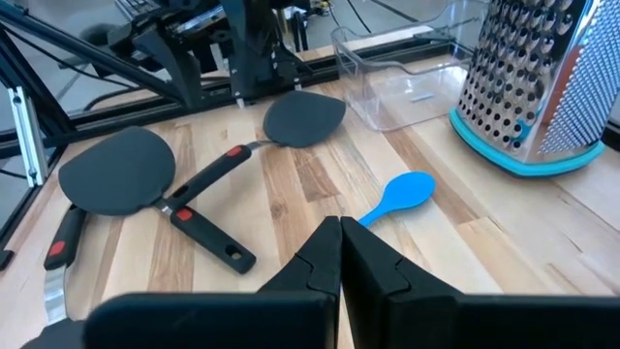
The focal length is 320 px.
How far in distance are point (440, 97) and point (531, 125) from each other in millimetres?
159

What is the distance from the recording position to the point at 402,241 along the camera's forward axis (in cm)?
30.8

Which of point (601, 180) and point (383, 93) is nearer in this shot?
point (601, 180)

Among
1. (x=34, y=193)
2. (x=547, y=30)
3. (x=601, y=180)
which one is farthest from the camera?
(x=34, y=193)

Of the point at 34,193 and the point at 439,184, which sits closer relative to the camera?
the point at 439,184

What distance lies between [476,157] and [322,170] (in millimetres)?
190

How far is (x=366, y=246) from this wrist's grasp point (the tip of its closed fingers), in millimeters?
31

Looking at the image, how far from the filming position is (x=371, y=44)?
672 mm

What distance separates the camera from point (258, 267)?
309mm

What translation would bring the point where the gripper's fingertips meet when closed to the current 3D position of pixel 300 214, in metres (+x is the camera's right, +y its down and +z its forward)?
(-0.022, 0.024, 0.243)

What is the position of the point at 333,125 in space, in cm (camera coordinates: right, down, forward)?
(3.2, -7.3, 45.1)

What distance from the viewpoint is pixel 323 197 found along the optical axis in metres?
0.369

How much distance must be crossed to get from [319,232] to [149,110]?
0.571 m

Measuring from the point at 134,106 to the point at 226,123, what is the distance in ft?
0.650

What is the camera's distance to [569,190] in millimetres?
328

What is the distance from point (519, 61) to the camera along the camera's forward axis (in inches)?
11.80

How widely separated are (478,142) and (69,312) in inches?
18.36

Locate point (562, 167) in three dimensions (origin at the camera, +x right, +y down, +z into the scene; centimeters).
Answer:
(26.2, -1.0, 32.5)

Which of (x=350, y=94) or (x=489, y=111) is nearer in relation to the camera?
(x=489, y=111)

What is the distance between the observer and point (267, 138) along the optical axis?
1.537ft

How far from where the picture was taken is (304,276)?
0.209 feet

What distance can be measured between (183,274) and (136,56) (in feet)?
0.715

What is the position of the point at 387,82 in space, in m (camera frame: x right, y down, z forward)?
(0.100, -0.124, 0.416)

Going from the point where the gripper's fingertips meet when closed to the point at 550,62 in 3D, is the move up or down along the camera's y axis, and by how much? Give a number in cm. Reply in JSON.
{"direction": "up", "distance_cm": 11.9}

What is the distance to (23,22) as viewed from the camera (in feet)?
1.412

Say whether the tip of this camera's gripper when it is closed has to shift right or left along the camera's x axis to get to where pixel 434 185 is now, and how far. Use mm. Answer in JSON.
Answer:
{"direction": "right", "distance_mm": 123}

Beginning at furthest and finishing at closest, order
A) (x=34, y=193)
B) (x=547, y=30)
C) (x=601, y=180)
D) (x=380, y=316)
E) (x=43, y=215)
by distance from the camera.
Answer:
(x=34, y=193) → (x=43, y=215) → (x=601, y=180) → (x=547, y=30) → (x=380, y=316)
